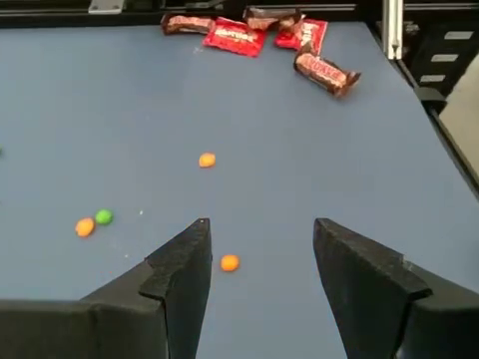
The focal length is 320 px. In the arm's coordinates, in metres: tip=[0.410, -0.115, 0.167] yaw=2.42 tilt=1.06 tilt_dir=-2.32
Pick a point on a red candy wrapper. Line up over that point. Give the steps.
Red candy wrapper: pixel (230, 36)
Where the gripper would land: (239, 357)
Offset right in the image ≈ -0.010 m
Offset up in the image ≈ 0.415 m
Image right, in the arm's axes = (cos(yaw), sin(yaw)) = (cos(2.42), sin(2.42)) = (-0.751, 0.661)
Image up, in the arm's axes = (-sin(yaw), cos(yaw)) = (-0.661, -0.751)
Move = offset right × image right + offset up × image up = -0.010 × (-0.751, 0.661) + 0.415 × (-0.661, -0.751) = (-0.267, -0.318) m
New position = tip + move = (0.410, -0.115) + (-0.267, -0.318) = (0.143, -0.433) m
Distance to move = √((-0.267)² + (-0.318)²) = 0.415 m
Lined up before the move (within 0.02 m)? 0.415 ≥ 0.02, so no
